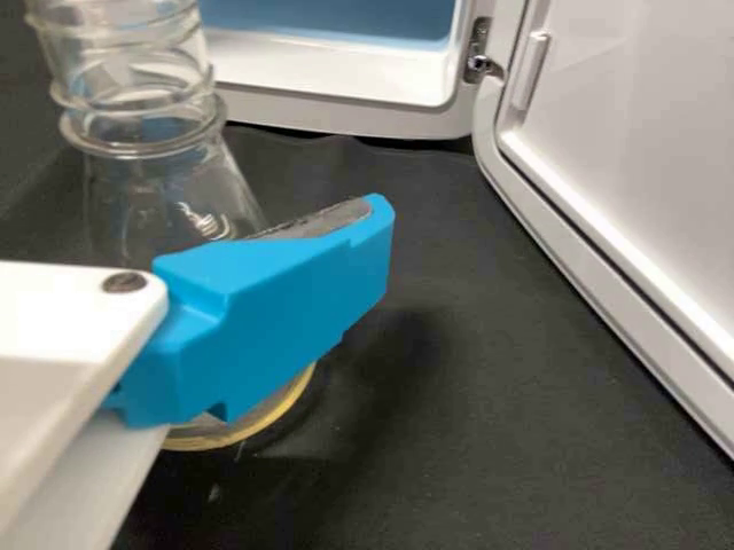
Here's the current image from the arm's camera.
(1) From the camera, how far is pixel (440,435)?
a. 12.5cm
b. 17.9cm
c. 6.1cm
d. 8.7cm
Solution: b
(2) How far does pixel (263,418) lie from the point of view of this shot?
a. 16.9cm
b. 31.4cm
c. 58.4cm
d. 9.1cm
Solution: a
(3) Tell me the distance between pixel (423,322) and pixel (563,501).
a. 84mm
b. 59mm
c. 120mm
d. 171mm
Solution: a
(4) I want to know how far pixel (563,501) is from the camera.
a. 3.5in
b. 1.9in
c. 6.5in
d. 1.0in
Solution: c
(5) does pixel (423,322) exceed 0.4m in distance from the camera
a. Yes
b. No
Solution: b
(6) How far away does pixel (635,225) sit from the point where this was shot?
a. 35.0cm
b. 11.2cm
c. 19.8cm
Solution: c
